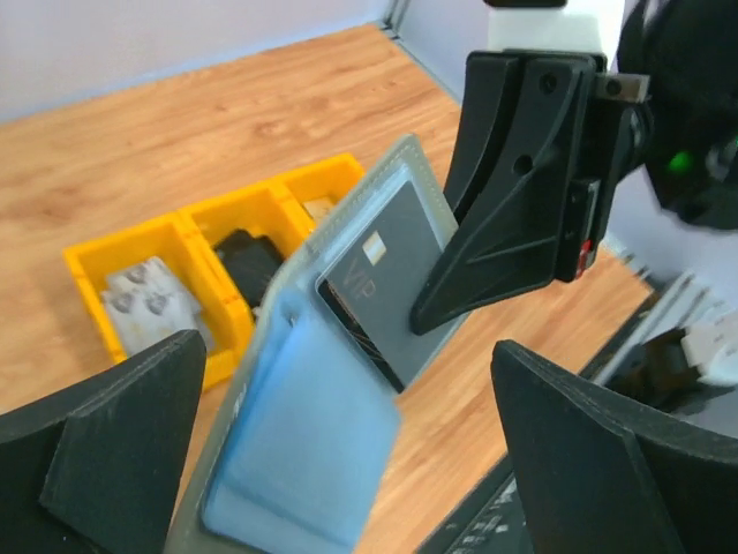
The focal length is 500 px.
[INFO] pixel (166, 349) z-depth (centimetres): 12.2
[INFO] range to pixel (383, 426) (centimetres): 20.7
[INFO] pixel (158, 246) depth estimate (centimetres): 54.6
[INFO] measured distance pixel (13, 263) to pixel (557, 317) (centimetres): 69.4
